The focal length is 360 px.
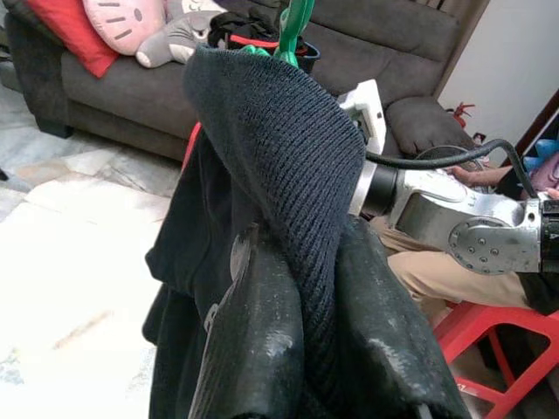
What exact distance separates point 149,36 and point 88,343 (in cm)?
104.4

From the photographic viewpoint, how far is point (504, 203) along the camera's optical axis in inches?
11.58

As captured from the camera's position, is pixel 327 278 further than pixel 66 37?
No

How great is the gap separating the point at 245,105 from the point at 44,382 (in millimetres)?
971

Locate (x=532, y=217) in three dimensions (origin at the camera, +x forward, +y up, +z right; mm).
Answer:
(278, -7, 198)

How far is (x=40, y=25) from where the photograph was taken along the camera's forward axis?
1.148 meters

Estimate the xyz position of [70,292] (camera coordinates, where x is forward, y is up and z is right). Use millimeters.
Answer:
(944, -225, -574)

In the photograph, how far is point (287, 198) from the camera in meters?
0.067

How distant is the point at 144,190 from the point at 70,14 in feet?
2.032

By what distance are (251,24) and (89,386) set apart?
99.4cm

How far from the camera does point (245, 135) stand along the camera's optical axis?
0.077m

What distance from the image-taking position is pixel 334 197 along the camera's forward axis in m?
0.069

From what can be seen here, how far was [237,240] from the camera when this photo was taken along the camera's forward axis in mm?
79

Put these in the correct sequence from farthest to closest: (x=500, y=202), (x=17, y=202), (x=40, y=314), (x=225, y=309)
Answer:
1. (x=17, y=202)
2. (x=40, y=314)
3. (x=500, y=202)
4. (x=225, y=309)

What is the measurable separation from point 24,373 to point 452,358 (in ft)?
3.384

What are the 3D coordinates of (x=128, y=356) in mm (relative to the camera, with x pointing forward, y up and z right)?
(874, -367, -385)

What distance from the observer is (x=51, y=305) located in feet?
2.971

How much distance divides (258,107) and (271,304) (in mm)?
42

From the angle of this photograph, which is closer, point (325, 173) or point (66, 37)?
point (325, 173)

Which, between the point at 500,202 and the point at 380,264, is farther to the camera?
the point at 500,202

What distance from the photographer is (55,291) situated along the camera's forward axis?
93.4 cm

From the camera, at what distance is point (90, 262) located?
40.44 inches

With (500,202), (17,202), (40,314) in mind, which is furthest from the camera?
(17,202)
